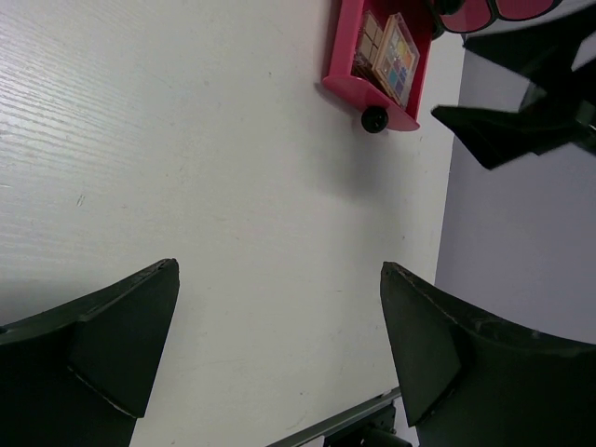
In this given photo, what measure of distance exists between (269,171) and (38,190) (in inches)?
7.03

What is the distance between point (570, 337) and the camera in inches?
23.89

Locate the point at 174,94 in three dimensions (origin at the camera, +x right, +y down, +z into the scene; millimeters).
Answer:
(-79, -90, 248)

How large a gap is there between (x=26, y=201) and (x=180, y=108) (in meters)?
0.112

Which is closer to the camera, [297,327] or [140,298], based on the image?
[140,298]

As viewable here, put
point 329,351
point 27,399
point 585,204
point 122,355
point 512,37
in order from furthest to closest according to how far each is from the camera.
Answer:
point 585,204 → point 329,351 → point 512,37 → point 122,355 → point 27,399

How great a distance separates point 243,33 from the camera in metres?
0.289

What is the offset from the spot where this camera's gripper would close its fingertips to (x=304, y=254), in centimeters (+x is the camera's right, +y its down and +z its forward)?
(2.0, 1.1, 22.6)

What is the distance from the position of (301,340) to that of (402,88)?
1.034 feet

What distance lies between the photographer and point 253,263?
0.321 metres

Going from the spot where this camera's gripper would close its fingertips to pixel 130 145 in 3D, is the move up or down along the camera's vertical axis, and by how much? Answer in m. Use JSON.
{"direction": "up", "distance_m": 0.068}

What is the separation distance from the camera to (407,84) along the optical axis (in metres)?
0.446

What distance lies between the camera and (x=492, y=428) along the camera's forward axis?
0.069m

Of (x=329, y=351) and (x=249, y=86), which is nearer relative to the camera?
(x=249, y=86)

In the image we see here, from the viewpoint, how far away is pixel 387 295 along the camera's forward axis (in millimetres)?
136

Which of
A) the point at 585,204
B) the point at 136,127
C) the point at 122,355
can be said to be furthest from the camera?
the point at 585,204

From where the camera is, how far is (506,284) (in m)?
0.674

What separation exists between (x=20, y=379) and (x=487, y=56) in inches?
16.91

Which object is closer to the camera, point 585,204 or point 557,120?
point 557,120

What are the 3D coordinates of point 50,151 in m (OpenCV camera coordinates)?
(-0.130, -0.041, 0.195)

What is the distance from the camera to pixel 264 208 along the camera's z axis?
0.325 meters

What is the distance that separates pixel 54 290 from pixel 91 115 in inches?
3.98

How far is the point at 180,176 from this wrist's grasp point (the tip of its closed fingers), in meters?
0.140

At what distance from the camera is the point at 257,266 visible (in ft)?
1.064

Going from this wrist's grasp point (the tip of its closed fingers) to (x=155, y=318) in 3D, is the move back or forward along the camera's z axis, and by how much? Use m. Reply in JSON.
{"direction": "back", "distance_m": 0.024}

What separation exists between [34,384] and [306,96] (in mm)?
334

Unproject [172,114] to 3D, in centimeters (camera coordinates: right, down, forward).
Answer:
(-8.1, -7.7, 24.9)
